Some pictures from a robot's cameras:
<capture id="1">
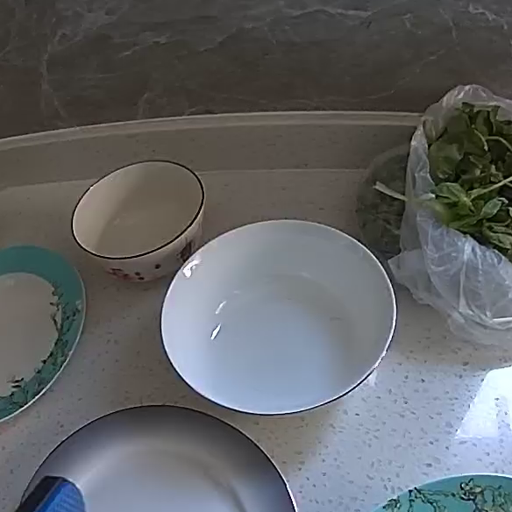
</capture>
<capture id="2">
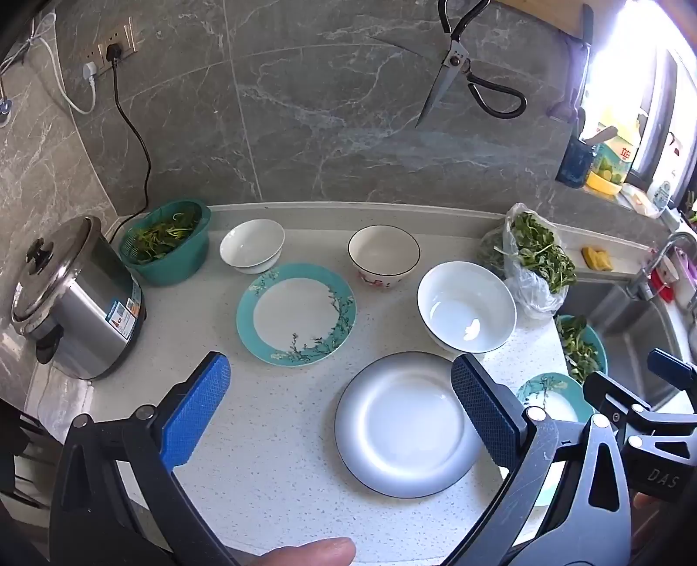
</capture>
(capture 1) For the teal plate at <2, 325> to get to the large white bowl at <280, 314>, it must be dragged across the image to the right.
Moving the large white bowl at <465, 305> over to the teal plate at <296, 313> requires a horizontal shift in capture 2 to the left.
